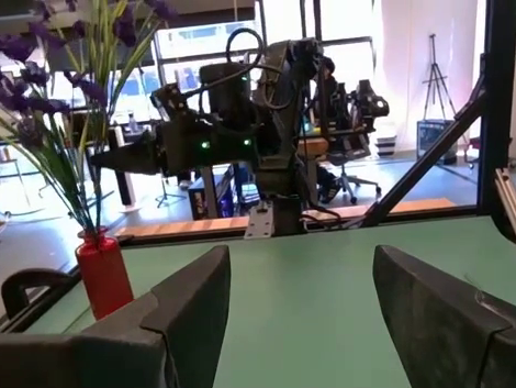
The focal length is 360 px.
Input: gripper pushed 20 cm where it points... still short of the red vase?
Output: Yes.
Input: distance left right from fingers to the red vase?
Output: Left: 21.7 cm.
